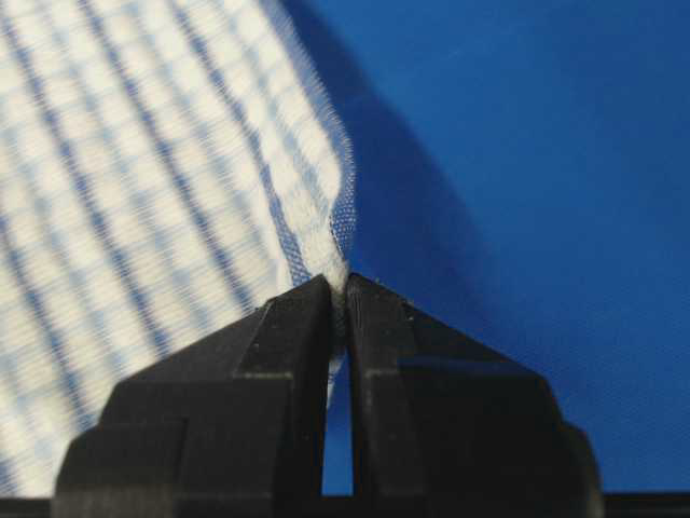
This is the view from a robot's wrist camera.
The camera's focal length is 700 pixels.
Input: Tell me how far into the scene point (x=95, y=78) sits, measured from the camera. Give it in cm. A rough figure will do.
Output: roughly 22 centimetres
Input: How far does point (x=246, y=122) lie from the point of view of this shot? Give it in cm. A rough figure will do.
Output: roughly 21 centimetres
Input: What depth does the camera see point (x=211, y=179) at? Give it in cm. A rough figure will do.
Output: roughly 20 centimetres
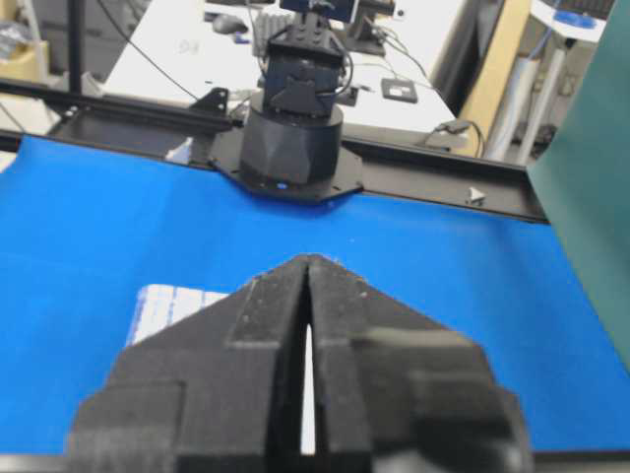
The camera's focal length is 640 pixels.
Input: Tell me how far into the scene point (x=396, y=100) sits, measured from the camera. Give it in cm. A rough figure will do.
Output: roughly 124 centimetres
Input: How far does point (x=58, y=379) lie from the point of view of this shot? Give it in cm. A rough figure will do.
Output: roughly 48 centimetres
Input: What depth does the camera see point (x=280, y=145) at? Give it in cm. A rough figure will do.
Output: roughly 74 centimetres
